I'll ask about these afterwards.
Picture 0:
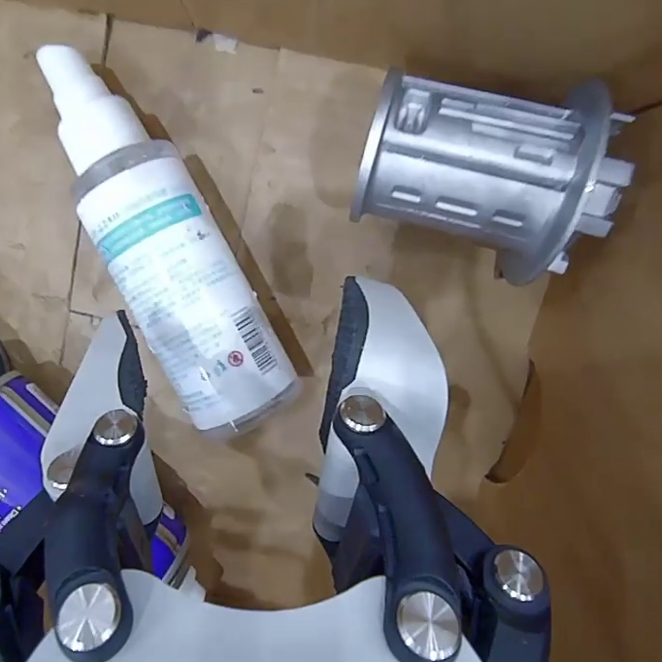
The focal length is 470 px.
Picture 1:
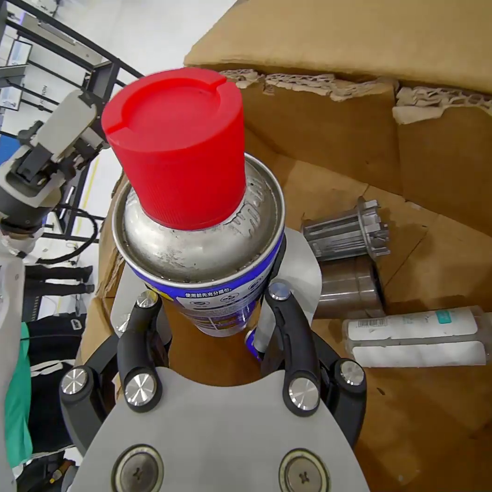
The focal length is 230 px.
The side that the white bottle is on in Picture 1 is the right.
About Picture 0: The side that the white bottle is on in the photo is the left.
